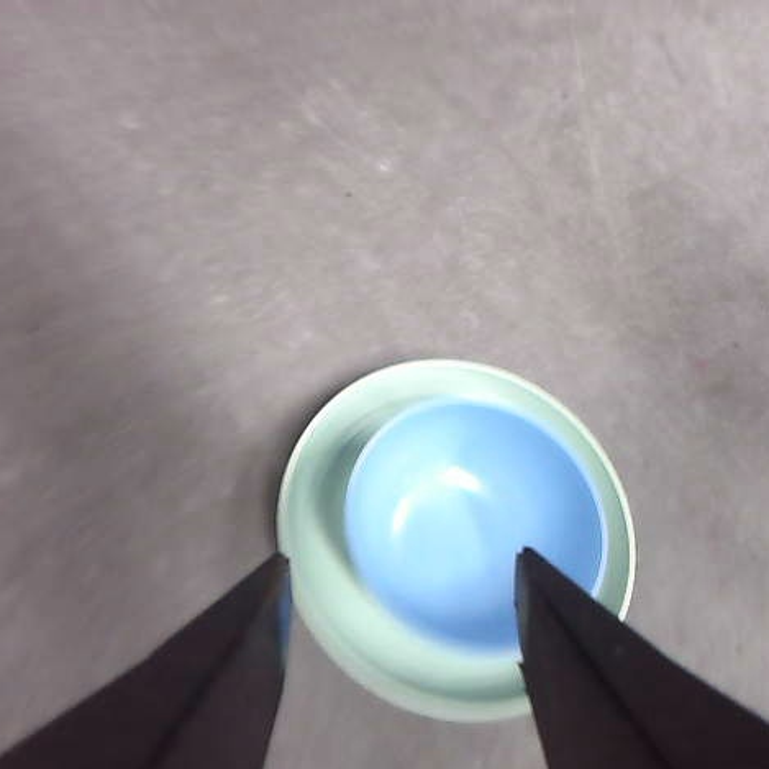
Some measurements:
1. What forward advance puts the fingertips level with the bowl located at (468, 517)? Give it in centimetres.
27.5
2. Which way to the bowl located at (468, 517) from the tool tip, left or right?
right
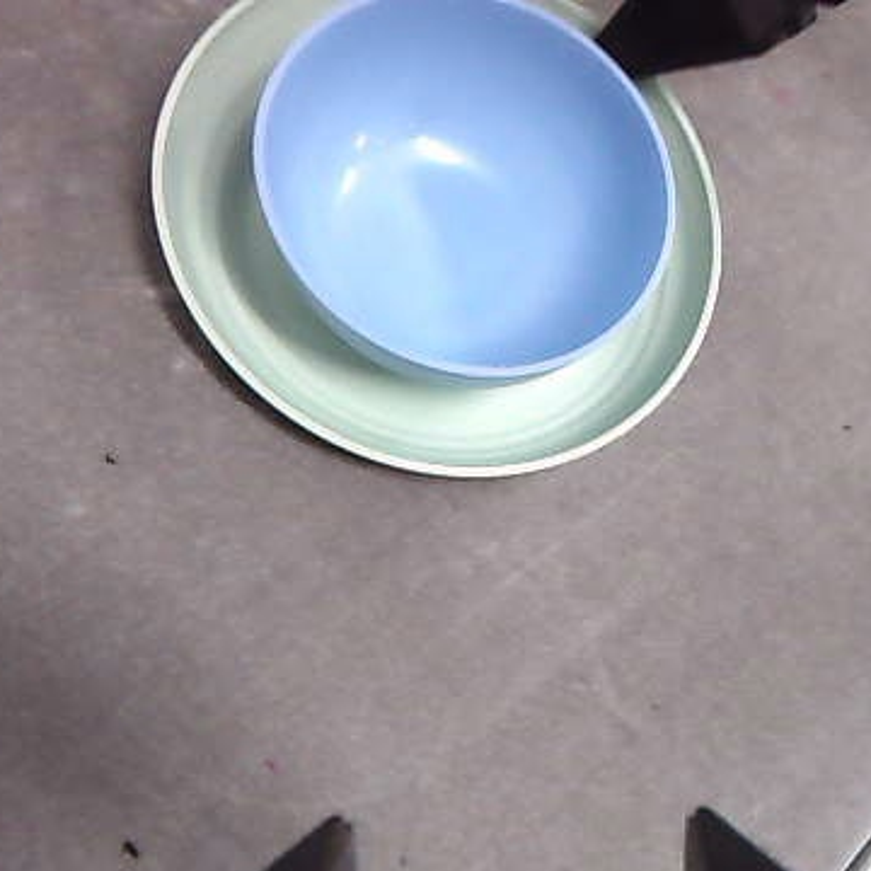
3. What forward advance puts the fingertips level with the plate located at (460, 419)? Give it in centimetres.
27.9
4. Which way to the bowl located at (463, 182) from the tool tip, left or right?
left
